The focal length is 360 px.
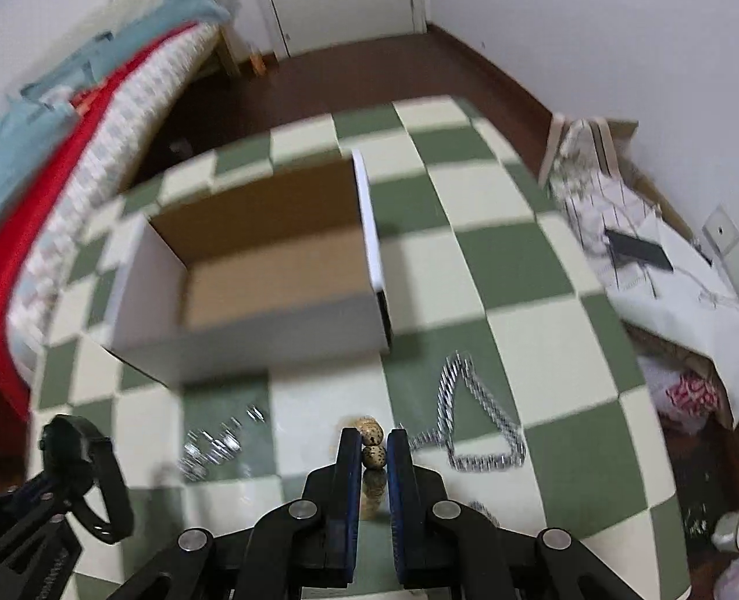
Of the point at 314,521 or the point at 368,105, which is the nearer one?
the point at 314,521

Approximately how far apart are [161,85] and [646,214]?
1294 millimetres

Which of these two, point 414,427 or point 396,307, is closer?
point 414,427

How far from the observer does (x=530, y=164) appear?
0.997 meters

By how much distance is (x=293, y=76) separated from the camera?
5.276ft

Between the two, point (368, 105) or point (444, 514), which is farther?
point (368, 105)

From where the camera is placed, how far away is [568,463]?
0.576 ft

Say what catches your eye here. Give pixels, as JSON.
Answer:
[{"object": "thick silver chain", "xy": [478, 417]}, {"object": "silver charm bracelet", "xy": [213, 446]}, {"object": "wooden bead bracelet", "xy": [371, 444]}]

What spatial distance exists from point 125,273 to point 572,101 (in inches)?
47.84

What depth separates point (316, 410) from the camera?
217mm

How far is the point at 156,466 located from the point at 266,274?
0.566ft

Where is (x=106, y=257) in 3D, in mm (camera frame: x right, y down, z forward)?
(-316, -64, 346)

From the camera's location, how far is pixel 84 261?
1.160 feet

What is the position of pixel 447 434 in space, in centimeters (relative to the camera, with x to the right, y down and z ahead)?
(4.7, 7.9, 19.8)

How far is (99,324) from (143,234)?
0.131 m

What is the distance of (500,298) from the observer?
242 mm

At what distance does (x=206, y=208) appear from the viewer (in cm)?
25.6

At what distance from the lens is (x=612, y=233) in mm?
547
